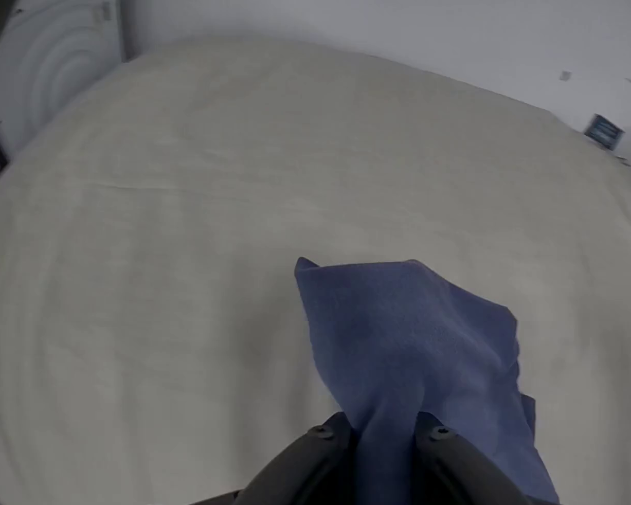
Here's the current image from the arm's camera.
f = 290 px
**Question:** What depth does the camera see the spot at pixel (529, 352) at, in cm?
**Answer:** 23.3 cm

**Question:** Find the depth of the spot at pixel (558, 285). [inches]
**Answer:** 11.2 in

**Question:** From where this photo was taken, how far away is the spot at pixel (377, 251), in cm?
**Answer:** 29.9 cm

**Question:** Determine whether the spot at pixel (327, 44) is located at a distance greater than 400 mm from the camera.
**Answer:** yes

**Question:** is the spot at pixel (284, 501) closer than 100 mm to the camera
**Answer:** yes

